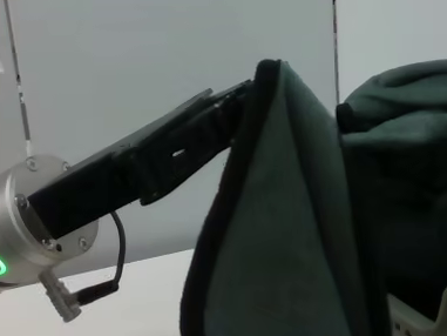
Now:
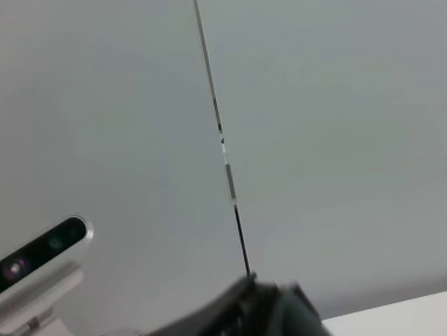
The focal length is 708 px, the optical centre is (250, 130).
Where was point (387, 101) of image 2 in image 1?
[192, 53]
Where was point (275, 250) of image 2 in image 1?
hidden
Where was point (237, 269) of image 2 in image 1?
hidden
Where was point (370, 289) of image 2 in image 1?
[162, 237]
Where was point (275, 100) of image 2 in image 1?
[77, 41]
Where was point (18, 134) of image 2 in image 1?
out of view
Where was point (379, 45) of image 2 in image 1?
out of view
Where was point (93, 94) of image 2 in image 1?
out of view
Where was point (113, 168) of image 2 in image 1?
out of view
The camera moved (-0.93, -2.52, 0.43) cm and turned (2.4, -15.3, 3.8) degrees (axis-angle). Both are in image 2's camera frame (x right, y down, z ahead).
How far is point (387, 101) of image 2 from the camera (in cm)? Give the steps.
Match in image 1: (192, 53)
Lens distortion: small
Corrected for the turn = (192, 53) rotated by (-2.4, 15.3, -3.8) degrees = (378, 80)
Disparity in y = 80 - 101 = -21 px
Pixels from centre = 80 - 130 = -50 px
Depth = (focal length * move down - pixels from centre * move ahead) / disparity = (708 * (-2.52) - (-50) * 0.43) / (-21) = (-1784.16 - (-21.5)) / (-21) = -1762.66 / (-21) = 83.9 cm
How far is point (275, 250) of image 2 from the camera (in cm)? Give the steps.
Match in image 1: hidden, so can't triangulate
Depth: about 84.6 cm
